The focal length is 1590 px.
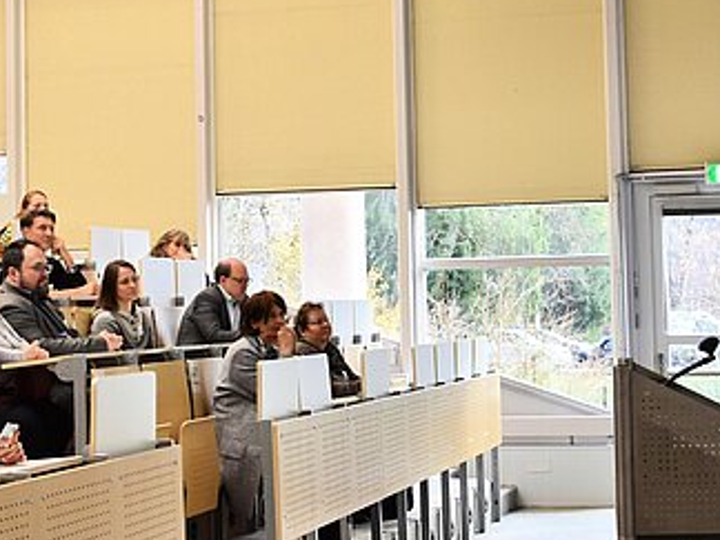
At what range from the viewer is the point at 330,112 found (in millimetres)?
10628

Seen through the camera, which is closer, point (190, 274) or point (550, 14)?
point (190, 274)

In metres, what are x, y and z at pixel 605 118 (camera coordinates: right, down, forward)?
(1.56, -0.96, 10.31)

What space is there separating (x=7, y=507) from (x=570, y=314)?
24.0 ft

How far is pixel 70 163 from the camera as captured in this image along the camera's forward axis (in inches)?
428

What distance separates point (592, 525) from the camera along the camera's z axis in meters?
9.16

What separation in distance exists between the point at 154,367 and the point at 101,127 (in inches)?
192

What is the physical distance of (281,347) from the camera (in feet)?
21.7

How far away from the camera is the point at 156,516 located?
4.20 m

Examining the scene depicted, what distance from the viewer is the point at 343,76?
1062 cm

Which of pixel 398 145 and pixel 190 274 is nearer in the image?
pixel 190 274

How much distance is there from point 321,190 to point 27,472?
721cm

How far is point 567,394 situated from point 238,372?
4384 millimetres

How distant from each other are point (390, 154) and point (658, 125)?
67.8 inches

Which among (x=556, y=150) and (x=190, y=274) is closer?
(x=190, y=274)

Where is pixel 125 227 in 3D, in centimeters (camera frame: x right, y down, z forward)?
(-161, -29, 1085)

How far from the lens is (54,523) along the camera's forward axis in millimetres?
3567

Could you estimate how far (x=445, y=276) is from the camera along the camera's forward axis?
10561 millimetres

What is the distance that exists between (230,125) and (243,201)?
52 cm

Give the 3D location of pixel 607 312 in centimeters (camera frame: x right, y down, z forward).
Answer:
(158, 27, 1028)

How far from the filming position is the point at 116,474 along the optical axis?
394cm
